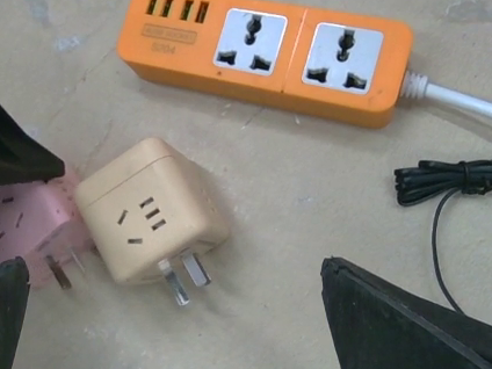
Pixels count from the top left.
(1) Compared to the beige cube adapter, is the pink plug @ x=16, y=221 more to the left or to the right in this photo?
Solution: left
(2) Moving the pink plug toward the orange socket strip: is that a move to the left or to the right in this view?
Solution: right
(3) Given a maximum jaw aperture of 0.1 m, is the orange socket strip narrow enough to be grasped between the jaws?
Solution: Yes.
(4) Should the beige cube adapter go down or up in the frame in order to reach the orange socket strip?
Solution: up
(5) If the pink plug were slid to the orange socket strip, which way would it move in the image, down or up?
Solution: up
